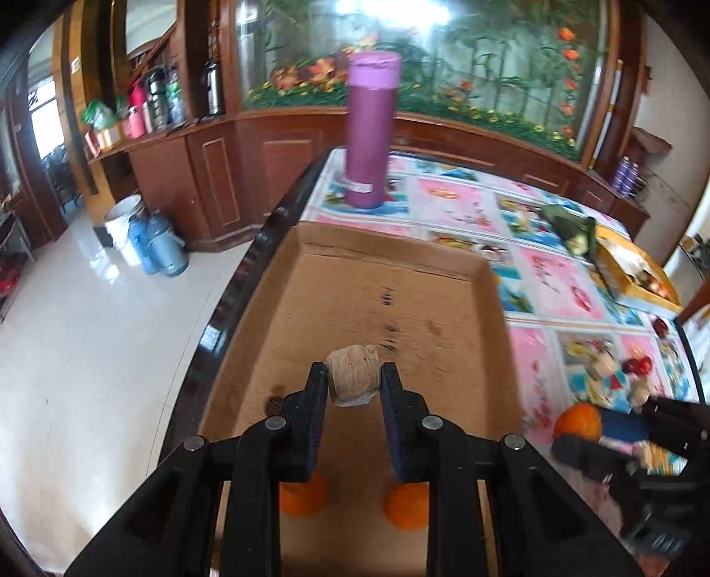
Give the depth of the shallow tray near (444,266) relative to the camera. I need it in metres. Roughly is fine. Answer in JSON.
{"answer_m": 0.27}
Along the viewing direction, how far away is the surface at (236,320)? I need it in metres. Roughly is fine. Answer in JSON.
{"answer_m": 0.24}
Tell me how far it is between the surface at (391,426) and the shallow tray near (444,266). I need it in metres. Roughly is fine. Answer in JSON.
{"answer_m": 0.22}
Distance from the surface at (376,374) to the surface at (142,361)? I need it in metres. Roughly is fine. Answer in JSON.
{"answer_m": 1.32}
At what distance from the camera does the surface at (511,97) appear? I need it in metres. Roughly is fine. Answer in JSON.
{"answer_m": 0.86}
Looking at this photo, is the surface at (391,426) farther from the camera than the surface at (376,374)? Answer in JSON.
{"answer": false}
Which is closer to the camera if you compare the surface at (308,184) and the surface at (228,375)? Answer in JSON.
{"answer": "surface at (228,375)"}
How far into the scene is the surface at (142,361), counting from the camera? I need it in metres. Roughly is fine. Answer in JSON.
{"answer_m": 0.96}
